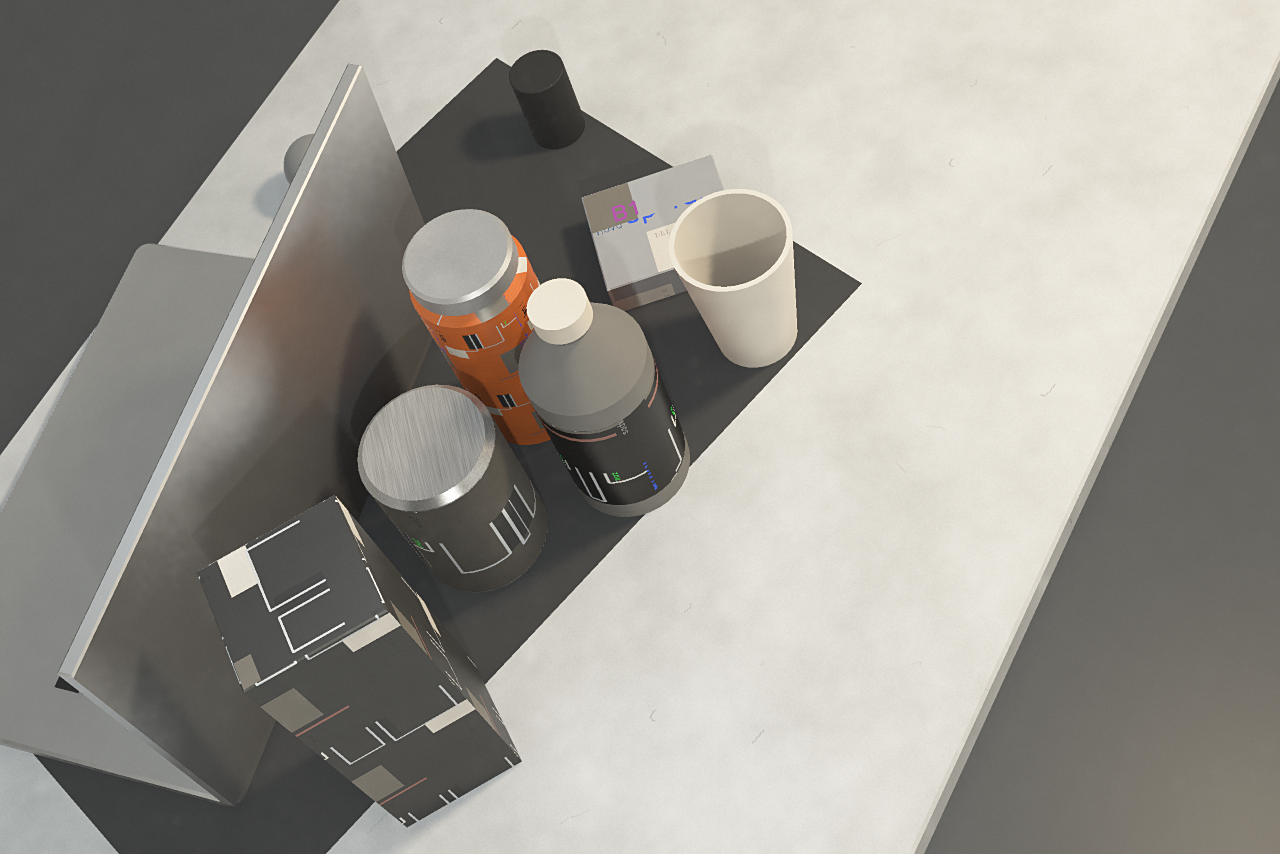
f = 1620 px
1. depth of the spot at pixel (153, 407)
Give it in cm.
100.7 cm
2. depth of the bottle at pixel (602, 401)
Give it in cm.
80.9 cm
3. depth of the cup at pixel (734, 256)
Give it in cm.
92.6 cm
